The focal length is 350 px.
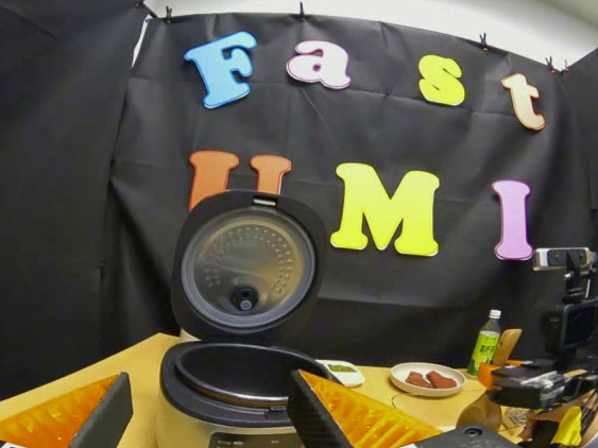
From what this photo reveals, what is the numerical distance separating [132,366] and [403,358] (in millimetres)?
784

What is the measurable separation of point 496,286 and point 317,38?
1.144 meters

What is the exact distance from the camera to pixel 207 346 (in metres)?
0.432

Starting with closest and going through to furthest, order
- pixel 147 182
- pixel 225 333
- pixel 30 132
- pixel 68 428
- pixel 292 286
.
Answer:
pixel 68 428
pixel 225 333
pixel 292 286
pixel 30 132
pixel 147 182

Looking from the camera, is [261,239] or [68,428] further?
[261,239]

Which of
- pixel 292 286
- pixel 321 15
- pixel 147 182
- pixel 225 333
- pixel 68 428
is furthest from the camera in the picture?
pixel 321 15

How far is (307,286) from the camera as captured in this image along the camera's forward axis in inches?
20.60

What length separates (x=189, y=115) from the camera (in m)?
1.051

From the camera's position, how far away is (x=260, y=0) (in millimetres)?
1163

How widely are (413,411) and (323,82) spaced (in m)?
1.087

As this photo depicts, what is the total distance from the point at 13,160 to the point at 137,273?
1.806 ft

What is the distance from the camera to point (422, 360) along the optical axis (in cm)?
95.3

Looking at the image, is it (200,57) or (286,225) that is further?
(200,57)

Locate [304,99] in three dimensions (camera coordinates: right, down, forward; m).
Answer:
(0.034, -0.471, 1.070)

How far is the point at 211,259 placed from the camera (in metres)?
0.476

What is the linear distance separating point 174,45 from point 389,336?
138.5 cm

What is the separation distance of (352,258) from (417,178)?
360 mm

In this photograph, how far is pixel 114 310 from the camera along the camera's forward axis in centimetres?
93.8

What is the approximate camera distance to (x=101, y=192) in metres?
0.918

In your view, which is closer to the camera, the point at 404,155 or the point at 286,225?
the point at 286,225

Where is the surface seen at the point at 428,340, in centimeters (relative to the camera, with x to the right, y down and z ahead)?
(42.6, 40.1, 96.0)

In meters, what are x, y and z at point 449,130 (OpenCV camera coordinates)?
(0.533, -0.358, 1.048)

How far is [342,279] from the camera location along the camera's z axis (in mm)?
999
